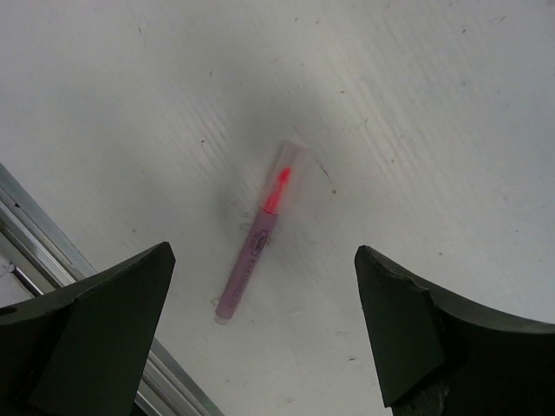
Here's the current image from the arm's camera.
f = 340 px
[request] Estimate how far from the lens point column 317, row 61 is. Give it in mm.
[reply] About 160 mm
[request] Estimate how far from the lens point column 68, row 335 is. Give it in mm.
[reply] About 75 mm
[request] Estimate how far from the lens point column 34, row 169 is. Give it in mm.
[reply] About 190 mm
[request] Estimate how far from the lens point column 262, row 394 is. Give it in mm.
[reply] About 239 mm
